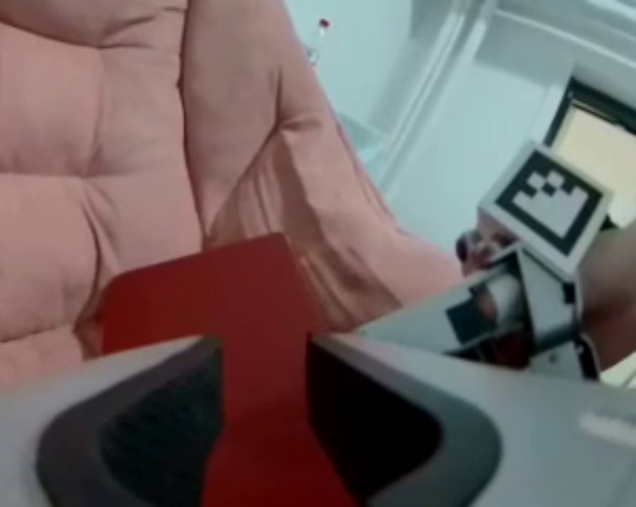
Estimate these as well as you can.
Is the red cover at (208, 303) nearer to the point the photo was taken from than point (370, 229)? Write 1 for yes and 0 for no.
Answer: 1
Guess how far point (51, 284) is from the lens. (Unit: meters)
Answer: Maybe 0.222 m.
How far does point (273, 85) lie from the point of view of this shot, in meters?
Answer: The depth is 0.360 m.
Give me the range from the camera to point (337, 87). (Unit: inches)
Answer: It's about 73.5 in away.
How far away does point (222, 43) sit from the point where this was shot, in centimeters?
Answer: 33.8 cm, roughly.
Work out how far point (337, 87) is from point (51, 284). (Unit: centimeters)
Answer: approx 200.9 cm
